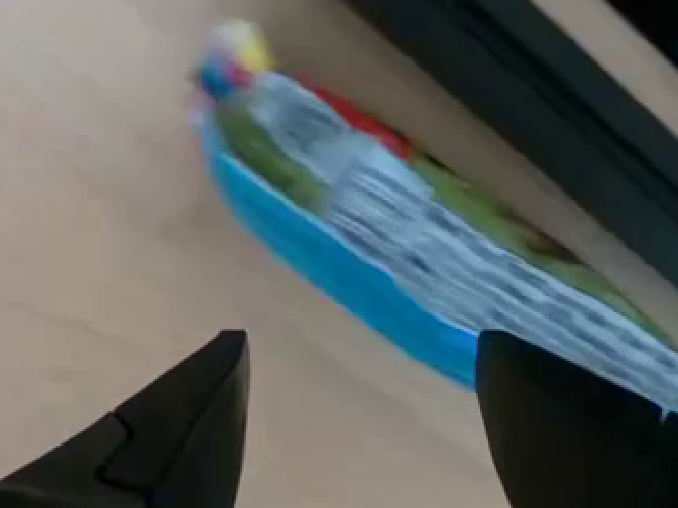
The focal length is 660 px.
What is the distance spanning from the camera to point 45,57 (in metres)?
0.14

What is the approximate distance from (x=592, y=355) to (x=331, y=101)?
0.07 meters

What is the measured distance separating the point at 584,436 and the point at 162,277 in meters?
0.11

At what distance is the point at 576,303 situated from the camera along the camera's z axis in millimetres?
139

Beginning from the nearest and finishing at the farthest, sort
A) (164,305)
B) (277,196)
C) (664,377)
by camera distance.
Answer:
(277,196), (664,377), (164,305)

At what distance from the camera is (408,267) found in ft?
0.42

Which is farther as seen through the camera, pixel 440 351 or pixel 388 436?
pixel 388 436

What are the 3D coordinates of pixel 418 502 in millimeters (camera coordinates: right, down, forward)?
(23, 73, 194)

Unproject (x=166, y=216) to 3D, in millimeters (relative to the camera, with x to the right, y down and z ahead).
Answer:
(-42, -9, 156)

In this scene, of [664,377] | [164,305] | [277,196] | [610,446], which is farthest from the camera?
[164,305]

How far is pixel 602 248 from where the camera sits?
0.17m

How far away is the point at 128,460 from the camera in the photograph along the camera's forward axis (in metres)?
0.06

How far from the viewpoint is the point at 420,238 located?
0.426ft

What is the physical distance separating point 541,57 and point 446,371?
0.07 meters

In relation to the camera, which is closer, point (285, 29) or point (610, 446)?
point (610, 446)

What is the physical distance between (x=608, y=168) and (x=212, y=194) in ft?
0.29

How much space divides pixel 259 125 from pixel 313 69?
0.03m

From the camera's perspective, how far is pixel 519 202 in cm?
16.1

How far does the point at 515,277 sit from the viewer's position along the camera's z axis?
5.37 inches

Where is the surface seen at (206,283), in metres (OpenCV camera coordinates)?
(-0.034, 0.007, 0.164)

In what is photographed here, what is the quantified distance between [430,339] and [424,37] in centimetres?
6.1

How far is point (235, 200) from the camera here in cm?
12.3
